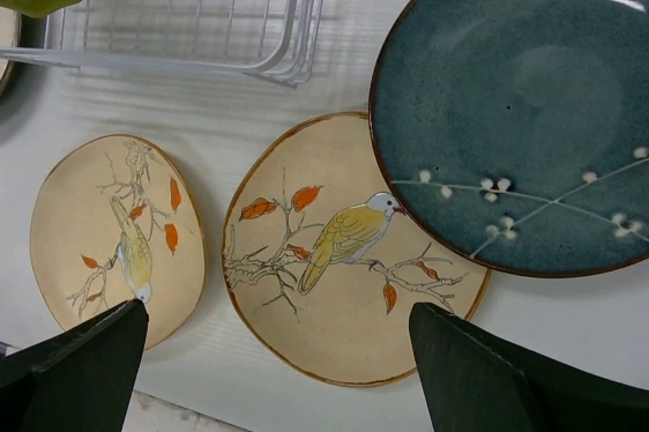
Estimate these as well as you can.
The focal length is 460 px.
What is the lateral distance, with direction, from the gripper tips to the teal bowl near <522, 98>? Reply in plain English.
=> Seen from the wrist camera, the teal bowl near <522, 98> is offset from the fingertips by 6.2 in right.
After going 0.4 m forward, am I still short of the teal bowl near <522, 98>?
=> no
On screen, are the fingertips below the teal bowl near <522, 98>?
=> Yes.
